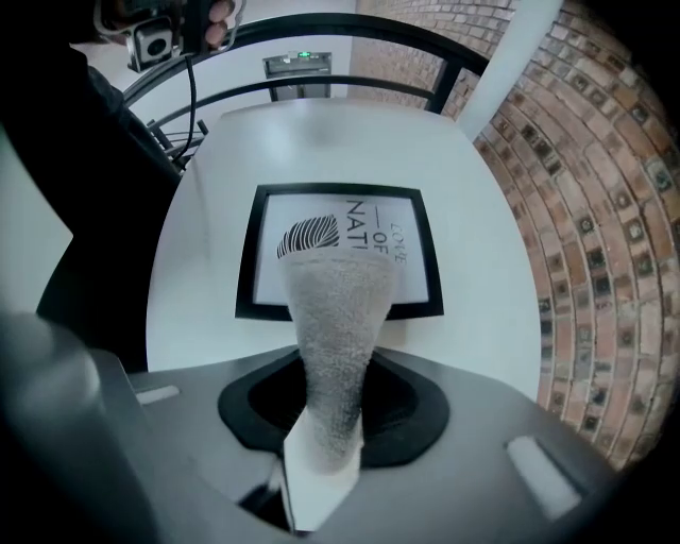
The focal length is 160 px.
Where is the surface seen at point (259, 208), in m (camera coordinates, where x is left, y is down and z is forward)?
(0.093, -0.069, 0.167)

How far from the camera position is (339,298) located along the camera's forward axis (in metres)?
0.083

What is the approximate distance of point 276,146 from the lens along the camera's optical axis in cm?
20.1

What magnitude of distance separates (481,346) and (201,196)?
16.65 inches

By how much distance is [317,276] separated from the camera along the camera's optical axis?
0.278ft

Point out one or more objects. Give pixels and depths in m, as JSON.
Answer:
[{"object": "cloth", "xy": [339, 308], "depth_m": 0.083}]

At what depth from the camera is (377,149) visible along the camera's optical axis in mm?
209

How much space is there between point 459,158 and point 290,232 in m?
0.336

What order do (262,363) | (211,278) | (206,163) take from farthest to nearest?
(206,163)
(211,278)
(262,363)

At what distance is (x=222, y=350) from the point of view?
0.125 m

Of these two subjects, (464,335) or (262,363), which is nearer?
(262,363)

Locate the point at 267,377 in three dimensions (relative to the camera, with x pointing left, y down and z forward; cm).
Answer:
(3.3, 4.9, 6.0)

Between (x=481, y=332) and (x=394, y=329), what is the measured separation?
12.9cm

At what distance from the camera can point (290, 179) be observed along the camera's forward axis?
182 mm

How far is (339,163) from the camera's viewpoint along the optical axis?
0.195 metres

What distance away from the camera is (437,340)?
0.475 feet

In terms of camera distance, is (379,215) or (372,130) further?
(372,130)

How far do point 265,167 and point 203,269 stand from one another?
0.153 m
